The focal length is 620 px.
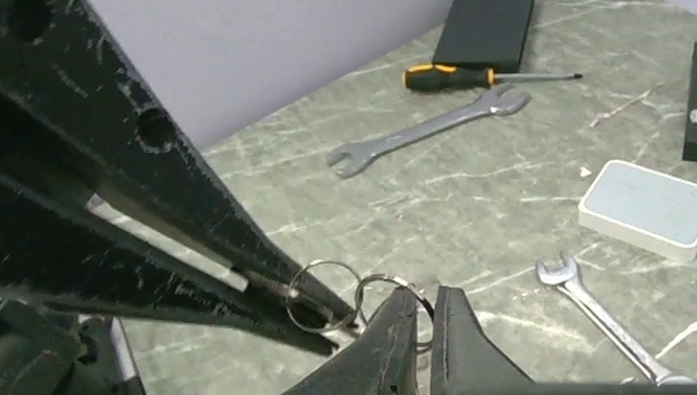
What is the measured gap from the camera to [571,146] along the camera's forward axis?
1.939 ft

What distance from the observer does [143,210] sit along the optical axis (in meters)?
0.136

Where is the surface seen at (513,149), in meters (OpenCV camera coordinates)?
(0.168, -0.049, 0.610)

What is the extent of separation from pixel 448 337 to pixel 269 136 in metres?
0.648

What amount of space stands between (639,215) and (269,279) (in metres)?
0.425

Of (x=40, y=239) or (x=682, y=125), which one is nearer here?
(x=40, y=239)

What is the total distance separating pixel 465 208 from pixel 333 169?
160mm

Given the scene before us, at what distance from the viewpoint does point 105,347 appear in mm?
576

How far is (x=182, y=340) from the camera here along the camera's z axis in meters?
0.570

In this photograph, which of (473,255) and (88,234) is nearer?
(88,234)

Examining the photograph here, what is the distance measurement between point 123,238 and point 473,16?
0.686 meters

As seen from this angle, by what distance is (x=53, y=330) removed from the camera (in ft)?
1.471

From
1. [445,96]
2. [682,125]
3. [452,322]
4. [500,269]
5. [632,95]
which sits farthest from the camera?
[445,96]

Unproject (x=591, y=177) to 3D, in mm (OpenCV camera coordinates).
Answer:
(230, -19, 555)

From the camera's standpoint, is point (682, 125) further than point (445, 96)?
No

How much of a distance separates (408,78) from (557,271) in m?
0.304

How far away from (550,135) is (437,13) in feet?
0.966

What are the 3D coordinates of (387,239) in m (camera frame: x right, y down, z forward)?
(0.038, 0.040, 0.578)

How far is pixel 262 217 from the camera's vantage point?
0.646 metres

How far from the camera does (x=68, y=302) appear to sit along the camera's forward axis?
5.03 inches

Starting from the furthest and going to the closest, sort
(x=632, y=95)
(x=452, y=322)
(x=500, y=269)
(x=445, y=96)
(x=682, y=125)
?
(x=445, y=96) → (x=632, y=95) → (x=682, y=125) → (x=500, y=269) → (x=452, y=322)

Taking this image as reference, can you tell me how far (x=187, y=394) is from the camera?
53.0cm

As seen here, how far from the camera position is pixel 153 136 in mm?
131
